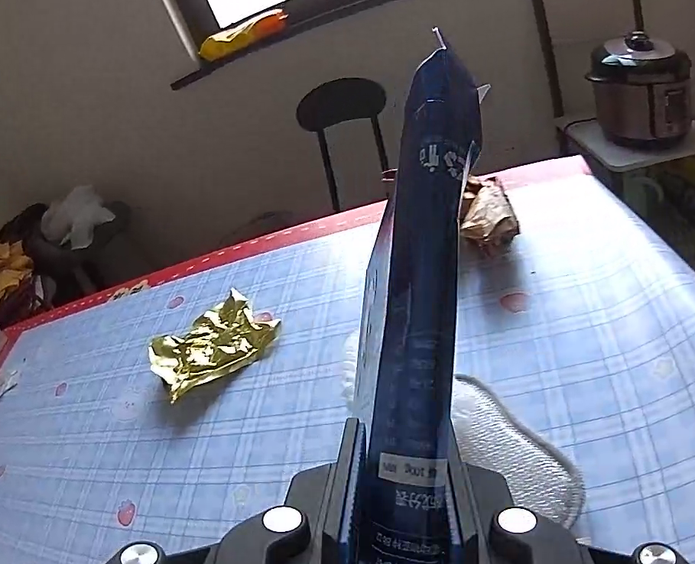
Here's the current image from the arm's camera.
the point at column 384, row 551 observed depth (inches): 3.1
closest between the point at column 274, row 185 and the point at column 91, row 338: point at column 91, row 338
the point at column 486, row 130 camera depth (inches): 53.9
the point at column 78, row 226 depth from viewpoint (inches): 47.2
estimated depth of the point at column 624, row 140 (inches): 40.9
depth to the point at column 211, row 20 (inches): 48.4
